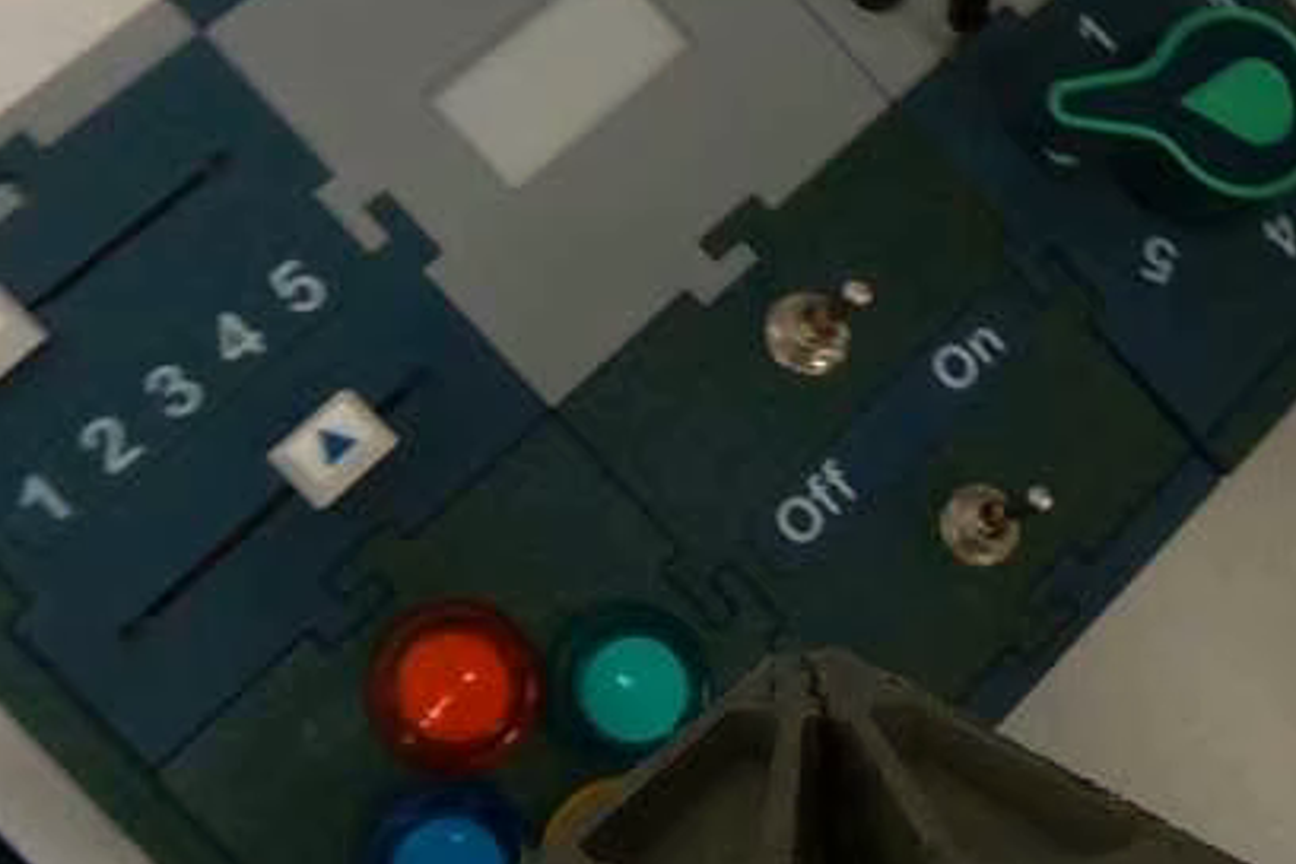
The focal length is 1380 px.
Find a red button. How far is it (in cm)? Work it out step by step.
Pixel: (449, 687)
Endpoints: (381, 705), (537, 677)
Span in the image = sqrt((537 - 381)^2 + (705 - 677)^2) = 158 px
Real span ≈ 2.9 cm
Distance = focal length * real span / span in the image = 1380 * 2.9 / 158 = 25.3 cm
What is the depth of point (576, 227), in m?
0.28
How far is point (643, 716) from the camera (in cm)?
26.2
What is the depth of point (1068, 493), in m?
0.29
